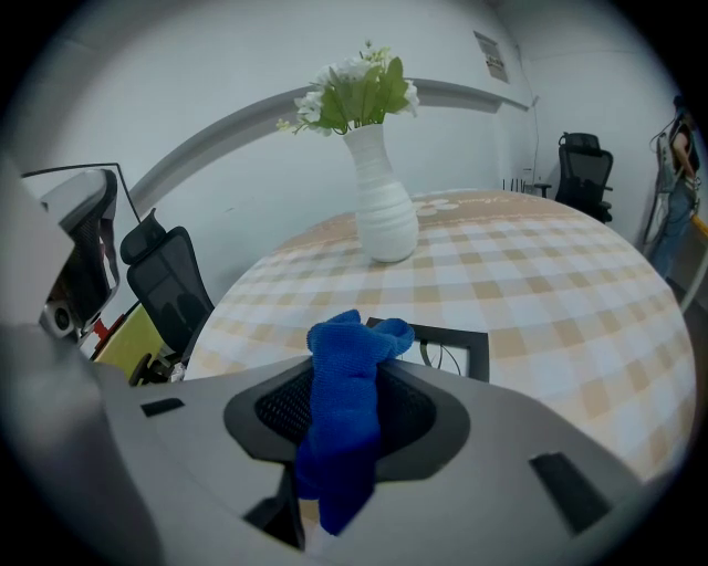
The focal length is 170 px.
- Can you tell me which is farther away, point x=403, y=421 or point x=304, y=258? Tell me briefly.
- Between point x=403, y=421 and point x=304, y=258, the greater distance from the camera belongs to point x=304, y=258.
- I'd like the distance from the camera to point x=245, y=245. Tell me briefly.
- Measured from the camera, point x=245, y=245 is 1115 mm away.
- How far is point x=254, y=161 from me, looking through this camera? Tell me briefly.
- From where the picture was taken, point x=254, y=161 is about 881 mm away.
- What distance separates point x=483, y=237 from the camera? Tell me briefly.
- The distance between the lens and point x=483, y=237 is 253 mm.
